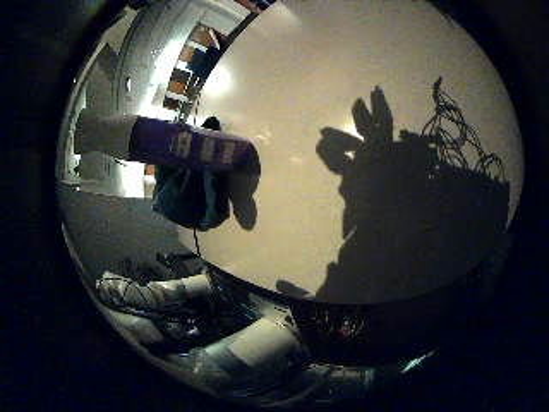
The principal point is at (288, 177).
<question>Camera distance of the surface at (369, 253)? Use metres. Return JSON.</question>
<answer>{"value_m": 0.077}</answer>
<question>Camera distance of the surface at (234, 229)? Use metres. Return JSON.</question>
<answer>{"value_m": 0.189}</answer>
<question>Camera distance of the surface at (213, 251)? Use metres. Return JSON.</question>
<answer>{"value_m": 0.247}</answer>
<question>Camera distance of the surface at (198, 263)? Use metres. Return JSON.</question>
<answer>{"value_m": 1.010}</answer>
<question>Camera distance of the surface at (340, 199)? Use metres. Return JSON.</question>
<answer>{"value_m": 0.097}</answer>
